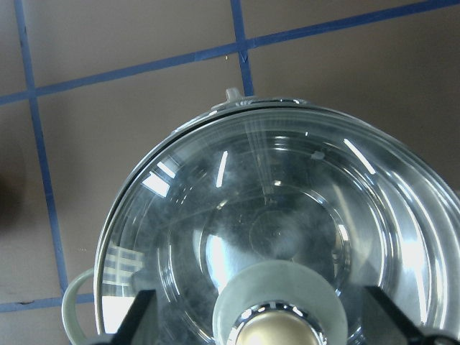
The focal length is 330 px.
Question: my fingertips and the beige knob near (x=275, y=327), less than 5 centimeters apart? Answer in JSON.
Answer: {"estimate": true}

